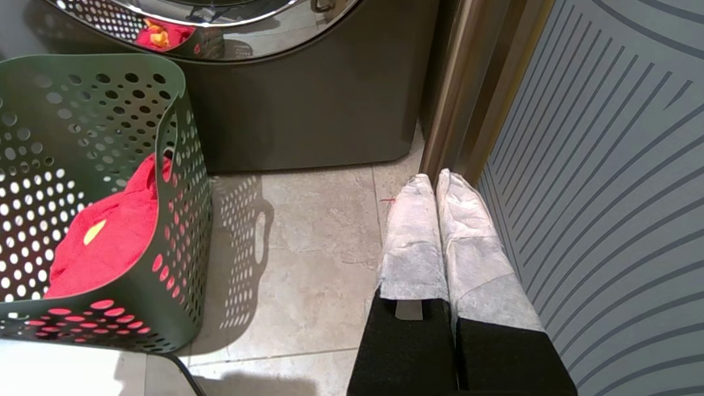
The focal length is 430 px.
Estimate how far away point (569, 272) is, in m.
0.30
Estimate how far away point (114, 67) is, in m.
0.62
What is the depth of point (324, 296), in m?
0.76
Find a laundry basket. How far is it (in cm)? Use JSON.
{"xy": [81, 112], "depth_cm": 66.7}
